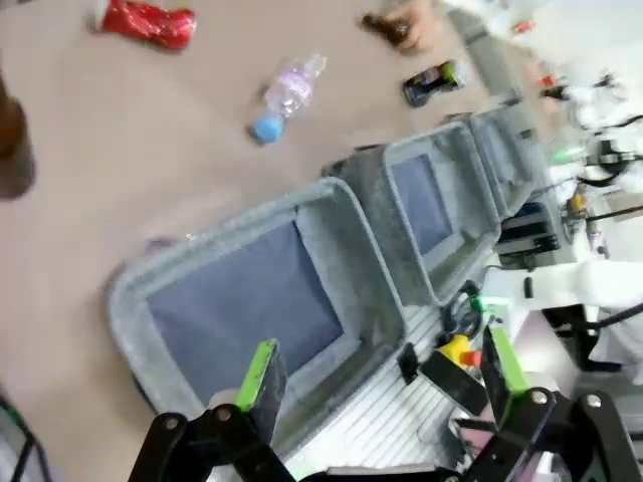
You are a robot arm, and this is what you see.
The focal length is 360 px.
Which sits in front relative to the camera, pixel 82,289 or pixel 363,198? pixel 82,289
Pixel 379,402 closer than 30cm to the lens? no
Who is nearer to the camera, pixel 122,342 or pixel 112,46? pixel 122,342
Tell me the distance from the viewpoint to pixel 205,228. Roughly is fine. around 39cm
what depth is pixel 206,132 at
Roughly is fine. around 40cm
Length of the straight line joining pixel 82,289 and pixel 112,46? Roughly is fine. around 28cm
